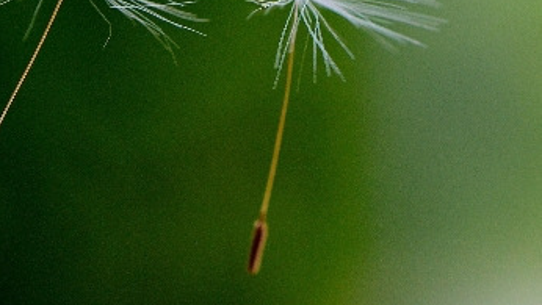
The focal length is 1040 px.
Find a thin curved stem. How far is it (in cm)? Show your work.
Position in the image: (273, 168)
Edges: (254, 274), (295, 8)
Size in the image = √((295 − 254)² + (274 − 8)²) = 269 px
True size ≈ 1.1 cm
Depth = focal length × true size / size in the image = 1040 × 1.1 / 269 = 4.3 cm
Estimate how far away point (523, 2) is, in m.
0.065
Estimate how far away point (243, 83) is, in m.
0.067
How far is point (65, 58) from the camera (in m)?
0.068
